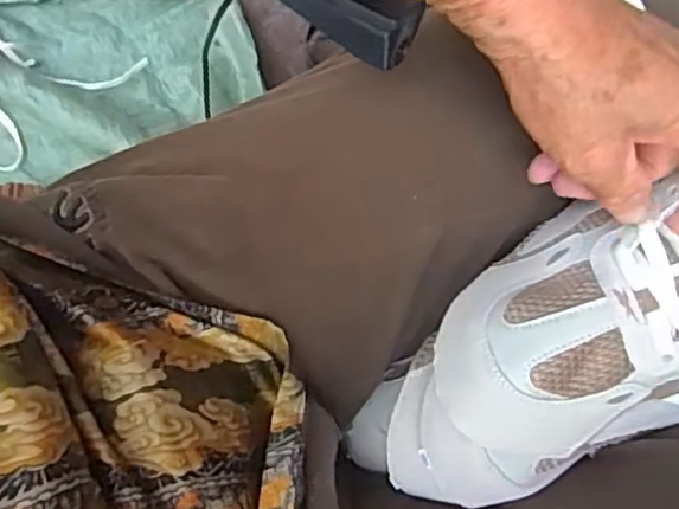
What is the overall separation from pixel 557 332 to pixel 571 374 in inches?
0.81

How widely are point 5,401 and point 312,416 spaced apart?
5.60 inches

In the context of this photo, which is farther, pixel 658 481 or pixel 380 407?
pixel 380 407

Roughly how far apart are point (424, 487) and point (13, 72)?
2.073 feet

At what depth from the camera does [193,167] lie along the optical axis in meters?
0.379

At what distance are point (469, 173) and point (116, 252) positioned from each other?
0.563 ft

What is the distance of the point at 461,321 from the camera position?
333mm

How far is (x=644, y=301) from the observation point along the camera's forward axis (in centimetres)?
31.1

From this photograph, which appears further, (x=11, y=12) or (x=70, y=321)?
(x=11, y=12)

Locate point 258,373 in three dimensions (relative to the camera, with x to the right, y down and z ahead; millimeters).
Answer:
(-38, 57, 366)

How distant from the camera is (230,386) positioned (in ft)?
1.133

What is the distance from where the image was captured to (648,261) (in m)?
0.312

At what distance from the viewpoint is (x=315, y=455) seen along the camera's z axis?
343 millimetres

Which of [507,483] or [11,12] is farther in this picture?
[11,12]

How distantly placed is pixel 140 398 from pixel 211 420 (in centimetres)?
3.2

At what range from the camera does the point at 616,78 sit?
0.250 meters

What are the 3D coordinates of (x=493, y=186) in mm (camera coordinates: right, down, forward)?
(71, -31, 339)

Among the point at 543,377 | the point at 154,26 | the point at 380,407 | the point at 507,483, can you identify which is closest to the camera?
the point at 543,377

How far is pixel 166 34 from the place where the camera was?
0.829 m

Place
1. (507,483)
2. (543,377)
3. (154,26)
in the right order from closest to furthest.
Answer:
(543,377) < (507,483) < (154,26)

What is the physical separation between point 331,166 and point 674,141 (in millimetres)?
156

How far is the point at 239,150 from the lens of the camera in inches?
14.71

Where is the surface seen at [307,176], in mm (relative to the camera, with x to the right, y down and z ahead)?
(-15, -37, 360)
